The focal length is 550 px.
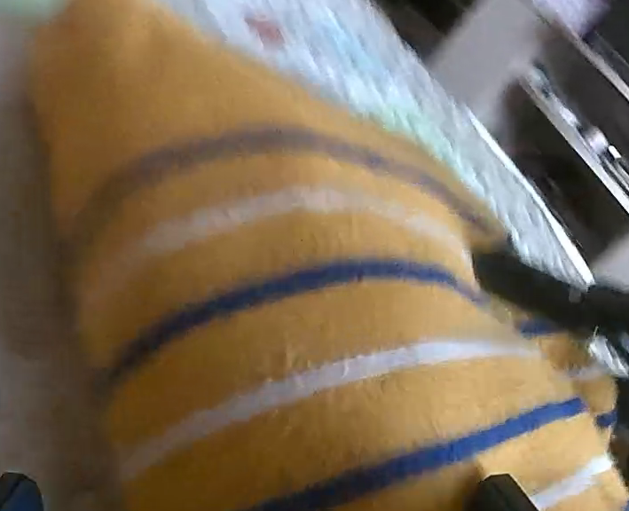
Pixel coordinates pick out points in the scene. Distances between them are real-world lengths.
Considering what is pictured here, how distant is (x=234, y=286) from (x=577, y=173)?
1.655 meters

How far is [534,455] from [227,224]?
0.088m

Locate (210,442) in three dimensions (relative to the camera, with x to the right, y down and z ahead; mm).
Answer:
(-19, 34, 94)

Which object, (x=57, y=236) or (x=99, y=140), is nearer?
(x=99, y=140)

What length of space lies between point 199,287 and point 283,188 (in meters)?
0.030

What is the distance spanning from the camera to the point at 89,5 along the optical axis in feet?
0.547

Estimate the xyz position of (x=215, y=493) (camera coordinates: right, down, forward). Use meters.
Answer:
(-0.018, 0.043, 0.091)

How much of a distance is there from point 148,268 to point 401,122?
326mm

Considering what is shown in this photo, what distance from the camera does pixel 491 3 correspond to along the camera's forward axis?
158.8 cm

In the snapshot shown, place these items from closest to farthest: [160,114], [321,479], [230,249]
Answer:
[321,479], [230,249], [160,114]

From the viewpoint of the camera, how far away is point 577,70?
1519mm

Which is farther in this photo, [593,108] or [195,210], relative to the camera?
[593,108]

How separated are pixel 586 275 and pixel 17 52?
46.6cm

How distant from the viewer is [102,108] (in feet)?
0.459

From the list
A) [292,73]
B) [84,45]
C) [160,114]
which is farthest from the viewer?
[292,73]

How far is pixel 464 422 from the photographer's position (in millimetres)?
105

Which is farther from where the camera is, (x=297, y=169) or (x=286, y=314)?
(x=297, y=169)

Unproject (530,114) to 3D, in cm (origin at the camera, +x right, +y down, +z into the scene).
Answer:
(69.2, -45.8, 160.5)

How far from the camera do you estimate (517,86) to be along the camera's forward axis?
62.00 inches

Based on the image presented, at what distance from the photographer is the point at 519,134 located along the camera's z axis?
5.384 feet

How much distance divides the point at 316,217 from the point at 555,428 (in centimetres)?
8.0

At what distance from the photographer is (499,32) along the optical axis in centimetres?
157.3

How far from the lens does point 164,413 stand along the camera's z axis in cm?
10.0
